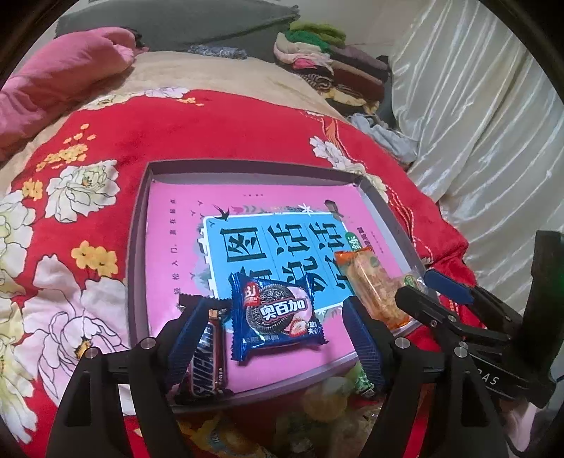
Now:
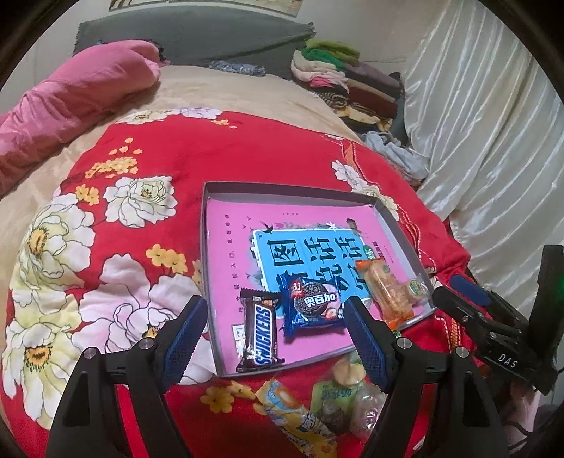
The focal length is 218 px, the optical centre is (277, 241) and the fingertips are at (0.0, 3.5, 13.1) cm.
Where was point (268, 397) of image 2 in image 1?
[210, 440]
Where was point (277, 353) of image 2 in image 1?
[224, 382]
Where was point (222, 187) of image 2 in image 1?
[171, 167]
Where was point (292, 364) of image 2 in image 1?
[243, 398]
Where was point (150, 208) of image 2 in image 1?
[86, 198]
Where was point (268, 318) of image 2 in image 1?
[211, 336]
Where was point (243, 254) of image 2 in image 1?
[188, 248]
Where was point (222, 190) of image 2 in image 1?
[170, 170]
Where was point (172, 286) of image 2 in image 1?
[99, 292]
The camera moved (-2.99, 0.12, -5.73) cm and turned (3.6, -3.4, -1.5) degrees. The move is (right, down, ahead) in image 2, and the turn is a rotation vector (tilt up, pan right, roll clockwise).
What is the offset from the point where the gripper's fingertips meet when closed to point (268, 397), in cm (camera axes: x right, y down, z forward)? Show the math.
Same point in image 1: (210, 440)
Lens distortion: too large to triangulate
Estimated depth ≈ 13.4 cm
Right of the camera ≈ -0.7 cm
Down from the camera ≈ 11.7 cm
Offset = (right, down, depth) − fingertips = (-0.7, 11.7, 13.4) − (0.0, 3.5, 13.1) = (-0.7, 8.2, 0.3) cm
Is that point where the fingertips would close? no
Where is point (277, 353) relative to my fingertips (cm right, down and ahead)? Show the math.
Same point in image 1: (224, 382)
Lens distortion: too large to triangulate
Estimated depth ≈ 16.9 cm
Right of the camera ≈ -0.1 cm
Down from the camera ≈ 9.6 cm
Offset = (right, down, depth) − fingertips = (-0.1, 9.6, 16.9) − (0.0, 3.5, 13.1) = (-0.1, 6.1, 3.8) cm
Is that point where the fingertips would close? no
